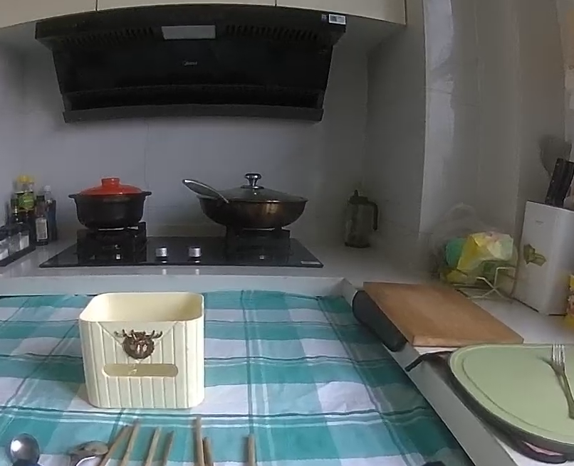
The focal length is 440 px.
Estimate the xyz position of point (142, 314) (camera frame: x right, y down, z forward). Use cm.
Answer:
(-21.5, 11.8, 61.8)

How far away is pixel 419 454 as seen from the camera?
45.7cm

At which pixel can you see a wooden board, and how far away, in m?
[441,321], 0.710 m

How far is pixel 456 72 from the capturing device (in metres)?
1.109

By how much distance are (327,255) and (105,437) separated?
0.944 meters

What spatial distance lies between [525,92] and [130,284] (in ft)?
3.616

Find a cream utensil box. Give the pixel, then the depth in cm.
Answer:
(142,348), 50.4 cm

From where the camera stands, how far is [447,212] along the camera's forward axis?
3.785 feet

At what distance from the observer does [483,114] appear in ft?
3.653

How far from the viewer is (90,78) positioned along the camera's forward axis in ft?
4.190

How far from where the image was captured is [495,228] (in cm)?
105.2

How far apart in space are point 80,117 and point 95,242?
489mm

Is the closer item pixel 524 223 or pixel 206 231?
pixel 524 223

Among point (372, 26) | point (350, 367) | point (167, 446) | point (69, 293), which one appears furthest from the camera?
point (372, 26)

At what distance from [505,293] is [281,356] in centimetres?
62.4

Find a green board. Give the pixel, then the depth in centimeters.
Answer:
[514,388], 48.3 centimeters

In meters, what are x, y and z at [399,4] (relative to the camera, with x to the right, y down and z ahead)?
(0.355, -0.711, 1.179)

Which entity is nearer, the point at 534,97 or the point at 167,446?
the point at 167,446

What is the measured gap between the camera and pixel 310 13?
1159 millimetres

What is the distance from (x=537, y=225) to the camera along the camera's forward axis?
927mm

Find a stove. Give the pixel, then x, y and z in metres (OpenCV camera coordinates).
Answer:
(181, 252), at (-0.297, 0.051, 1.213)
